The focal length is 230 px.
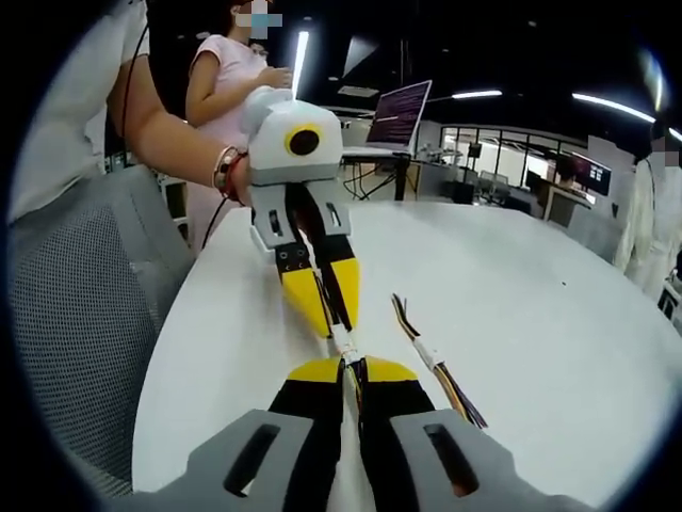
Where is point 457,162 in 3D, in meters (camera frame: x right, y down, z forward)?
(2.740, -2.462, 4.846)

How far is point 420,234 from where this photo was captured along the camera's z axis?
16.65 inches

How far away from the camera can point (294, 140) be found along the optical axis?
0.142 m

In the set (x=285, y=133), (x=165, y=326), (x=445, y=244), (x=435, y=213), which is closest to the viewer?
(x=285, y=133)

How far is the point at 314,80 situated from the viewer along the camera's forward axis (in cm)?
402.2

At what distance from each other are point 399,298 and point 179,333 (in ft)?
0.759

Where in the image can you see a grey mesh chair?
[75,320]

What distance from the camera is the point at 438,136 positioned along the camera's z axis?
17.318 ft

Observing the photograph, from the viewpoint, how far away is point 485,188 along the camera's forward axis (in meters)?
4.490

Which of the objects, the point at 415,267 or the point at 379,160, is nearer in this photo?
the point at 415,267

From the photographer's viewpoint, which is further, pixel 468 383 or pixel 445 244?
pixel 445 244

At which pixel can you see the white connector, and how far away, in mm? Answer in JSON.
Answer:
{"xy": [344, 346], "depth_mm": 136}

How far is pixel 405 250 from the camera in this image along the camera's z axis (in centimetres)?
35.0

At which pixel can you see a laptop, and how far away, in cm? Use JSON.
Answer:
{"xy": [400, 112], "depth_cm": 60.2}

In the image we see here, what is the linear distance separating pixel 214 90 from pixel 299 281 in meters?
0.683

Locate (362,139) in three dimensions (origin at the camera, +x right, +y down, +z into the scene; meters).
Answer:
(0.362, -3.212, 5.376)

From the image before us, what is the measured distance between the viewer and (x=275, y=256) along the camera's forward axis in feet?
0.488

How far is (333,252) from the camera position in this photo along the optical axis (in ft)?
0.531

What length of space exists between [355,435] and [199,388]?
11.6 cm

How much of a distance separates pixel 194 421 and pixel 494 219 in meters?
0.815
